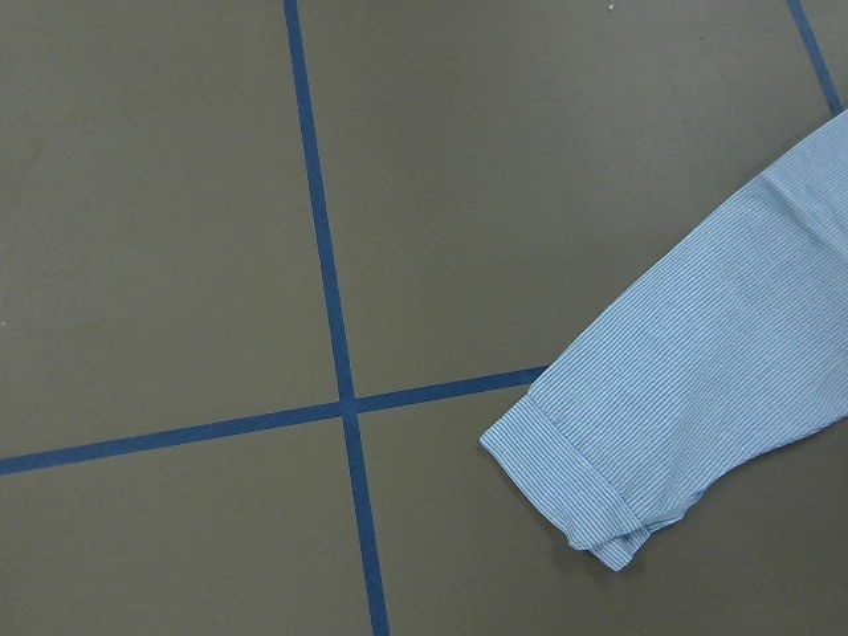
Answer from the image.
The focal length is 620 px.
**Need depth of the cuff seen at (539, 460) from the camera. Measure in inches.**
15.6 inches.

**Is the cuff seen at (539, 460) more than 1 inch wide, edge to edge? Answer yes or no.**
Yes.

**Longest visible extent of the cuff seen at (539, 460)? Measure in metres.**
Probably 0.116 metres.

